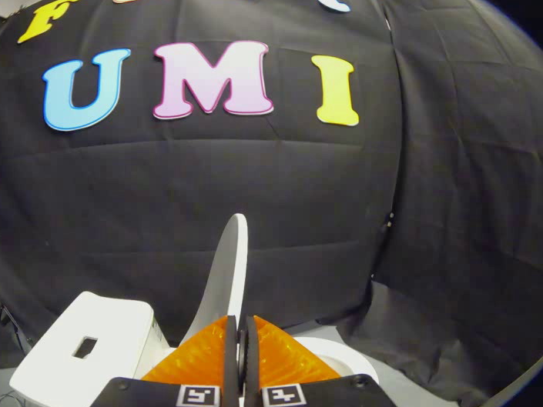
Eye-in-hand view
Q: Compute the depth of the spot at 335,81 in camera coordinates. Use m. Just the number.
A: 0.798
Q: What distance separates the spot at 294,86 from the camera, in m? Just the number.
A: 0.763
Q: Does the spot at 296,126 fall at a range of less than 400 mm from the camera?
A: No.
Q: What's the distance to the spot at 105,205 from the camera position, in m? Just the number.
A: 0.665
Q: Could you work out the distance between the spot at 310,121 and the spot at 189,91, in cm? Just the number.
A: 40.3
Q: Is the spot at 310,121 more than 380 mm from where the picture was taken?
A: Yes.
